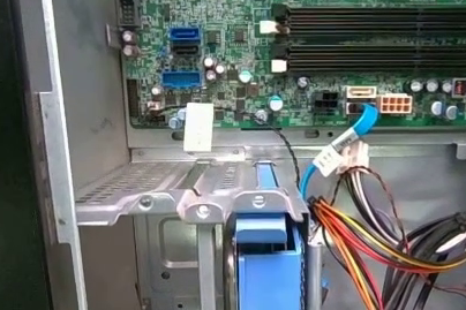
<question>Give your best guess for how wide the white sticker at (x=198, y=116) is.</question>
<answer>Probably around 1.4 centimeters.</answer>
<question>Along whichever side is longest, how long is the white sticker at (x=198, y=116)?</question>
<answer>2.4 centimeters or so.</answer>
